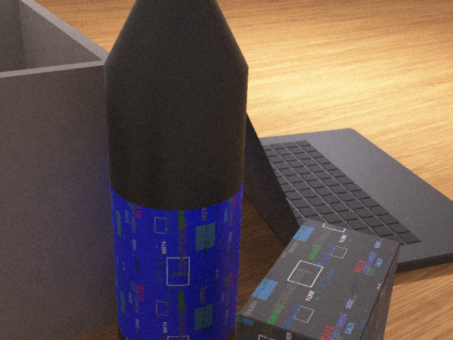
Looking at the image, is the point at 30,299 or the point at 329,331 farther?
the point at 30,299

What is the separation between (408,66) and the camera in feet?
4.043

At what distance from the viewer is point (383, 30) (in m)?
1.506

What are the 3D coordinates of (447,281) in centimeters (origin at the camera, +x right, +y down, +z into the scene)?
(20.8, 10.5, 58.0)

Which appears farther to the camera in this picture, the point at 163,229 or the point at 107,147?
the point at 107,147

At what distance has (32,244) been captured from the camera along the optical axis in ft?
1.446

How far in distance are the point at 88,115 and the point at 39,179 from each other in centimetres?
5.5

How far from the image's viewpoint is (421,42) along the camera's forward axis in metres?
1.410

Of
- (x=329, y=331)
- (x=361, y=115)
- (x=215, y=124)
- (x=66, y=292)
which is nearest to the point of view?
(x=329, y=331)

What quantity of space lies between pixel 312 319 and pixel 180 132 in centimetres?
12.6

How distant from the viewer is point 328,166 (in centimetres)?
76.7

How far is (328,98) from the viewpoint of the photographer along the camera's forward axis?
103.8cm

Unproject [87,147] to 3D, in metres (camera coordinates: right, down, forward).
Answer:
(-0.098, -0.016, 0.433)

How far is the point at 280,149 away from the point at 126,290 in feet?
1.430

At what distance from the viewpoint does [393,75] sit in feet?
3.846

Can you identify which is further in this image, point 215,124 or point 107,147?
point 107,147

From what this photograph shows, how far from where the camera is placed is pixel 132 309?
417 millimetres

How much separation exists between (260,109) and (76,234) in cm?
56.9

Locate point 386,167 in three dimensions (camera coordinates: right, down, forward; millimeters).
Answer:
(201, -3, 773)

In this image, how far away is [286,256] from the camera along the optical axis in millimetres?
347

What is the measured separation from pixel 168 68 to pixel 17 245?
186 mm

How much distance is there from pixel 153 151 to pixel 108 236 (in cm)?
13.9

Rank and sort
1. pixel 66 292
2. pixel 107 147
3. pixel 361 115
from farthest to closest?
pixel 361 115 → pixel 66 292 → pixel 107 147
